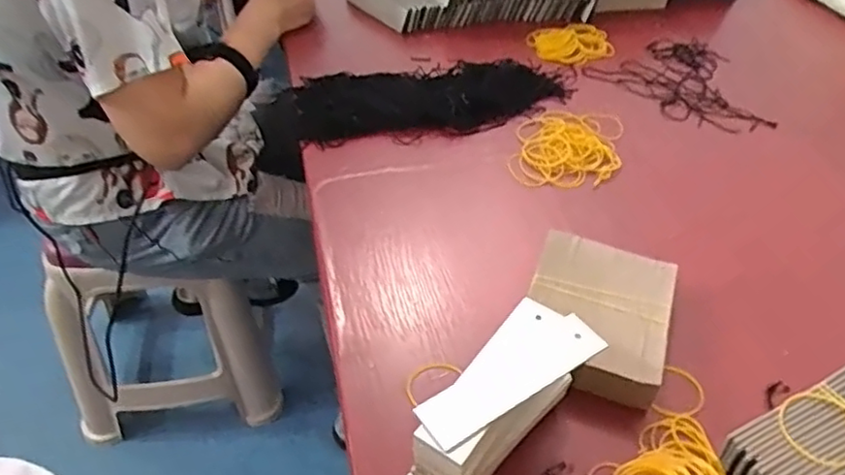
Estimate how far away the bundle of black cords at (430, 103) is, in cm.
75.0
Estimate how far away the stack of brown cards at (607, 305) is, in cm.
50.9
